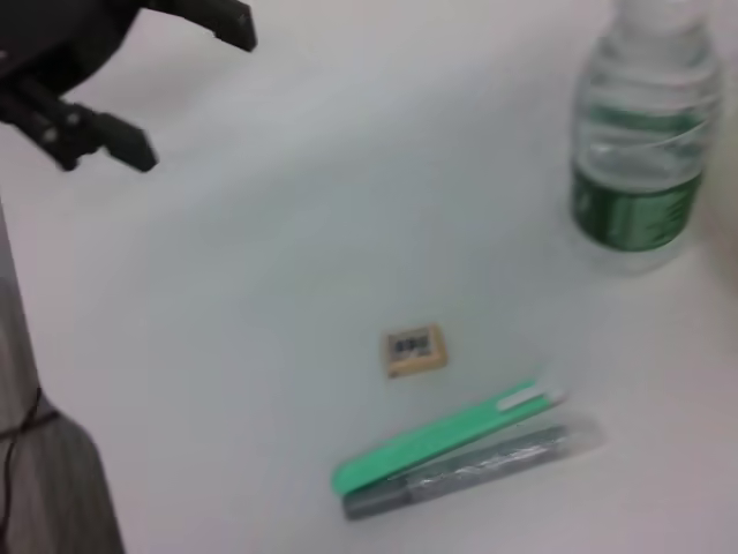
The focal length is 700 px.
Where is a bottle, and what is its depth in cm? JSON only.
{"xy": [647, 110], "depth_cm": 27.5}
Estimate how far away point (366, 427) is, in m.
0.366
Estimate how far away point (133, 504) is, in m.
0.374
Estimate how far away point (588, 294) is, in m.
0.374
